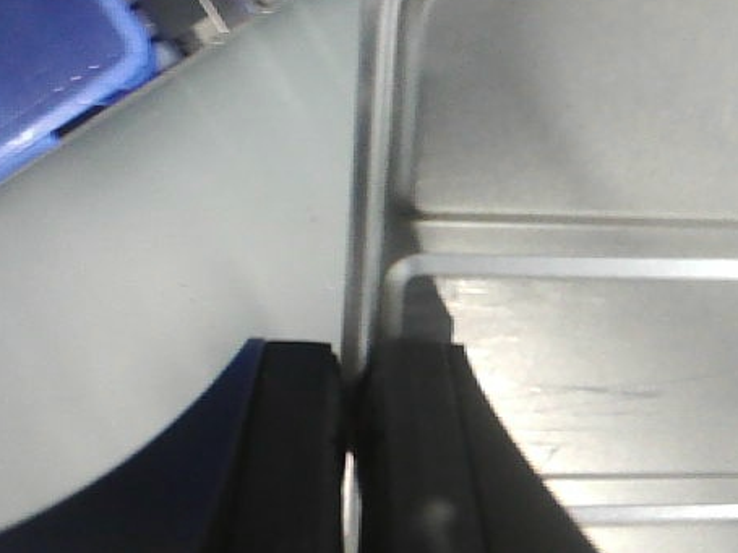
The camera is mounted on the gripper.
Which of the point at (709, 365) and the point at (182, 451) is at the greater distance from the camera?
The point at (709, 365).
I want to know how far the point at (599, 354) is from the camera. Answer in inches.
5.3 inches.
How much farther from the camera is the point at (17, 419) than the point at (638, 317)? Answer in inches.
34.5 inches.
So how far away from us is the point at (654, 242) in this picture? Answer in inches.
5.1 inches.
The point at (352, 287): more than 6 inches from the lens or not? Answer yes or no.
No.
